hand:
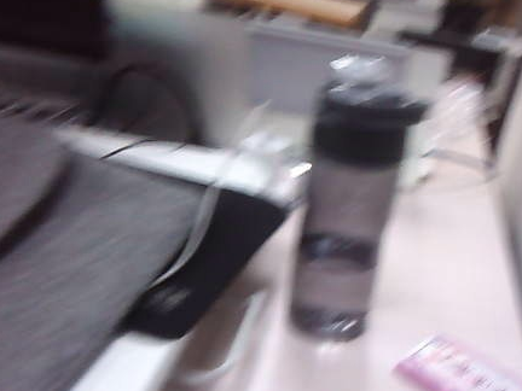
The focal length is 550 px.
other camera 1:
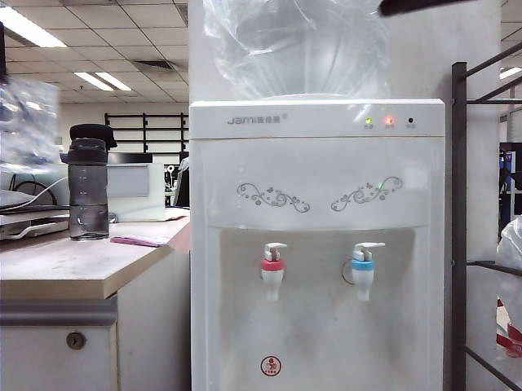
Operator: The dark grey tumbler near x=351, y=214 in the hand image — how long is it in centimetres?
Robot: approx. 21.8cm
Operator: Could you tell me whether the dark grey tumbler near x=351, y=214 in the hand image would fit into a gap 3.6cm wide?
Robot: no
